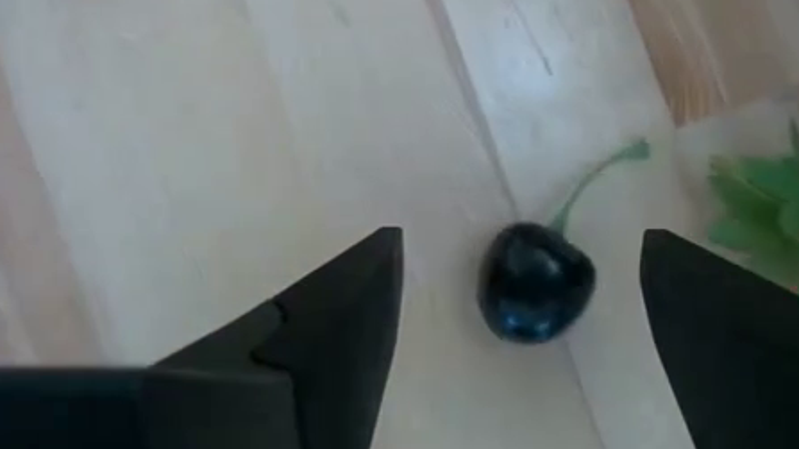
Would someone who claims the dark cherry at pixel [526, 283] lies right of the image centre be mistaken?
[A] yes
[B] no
[B] no
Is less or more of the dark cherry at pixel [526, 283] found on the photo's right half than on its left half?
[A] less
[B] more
[B] more
